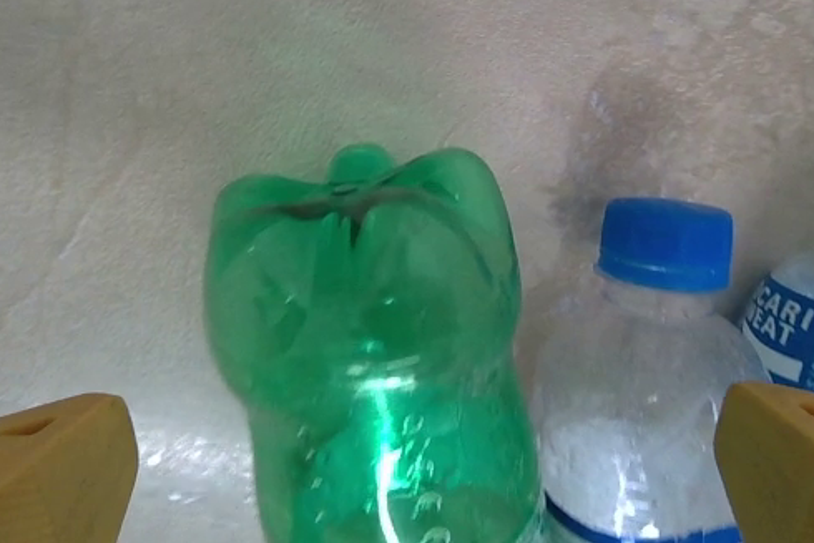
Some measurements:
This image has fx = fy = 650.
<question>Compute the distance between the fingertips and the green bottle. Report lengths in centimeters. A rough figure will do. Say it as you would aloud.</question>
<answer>two centimetres</answer>
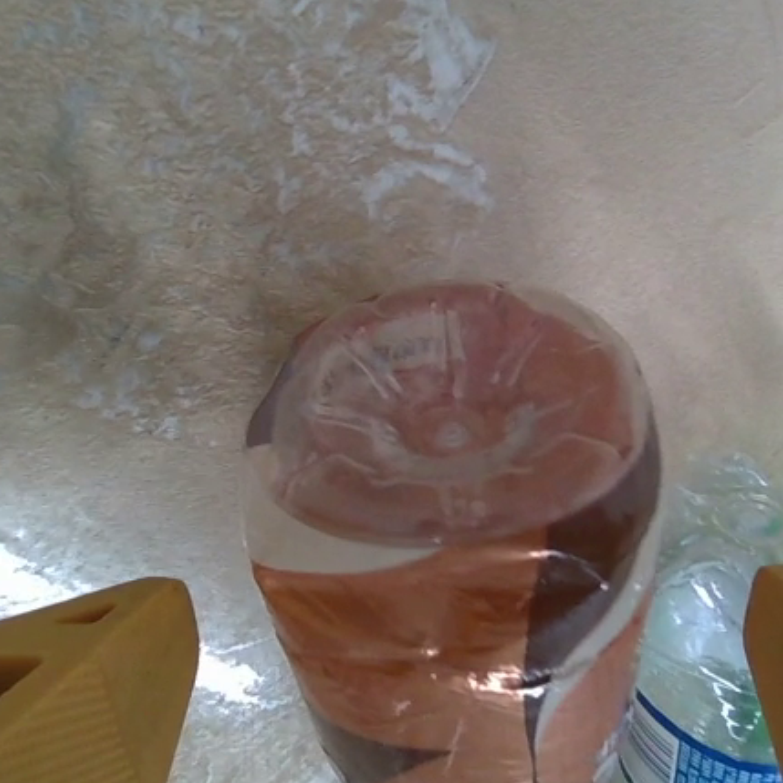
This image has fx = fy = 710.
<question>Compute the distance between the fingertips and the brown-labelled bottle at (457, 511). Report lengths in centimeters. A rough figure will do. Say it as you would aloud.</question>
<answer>two centimetres</answer>
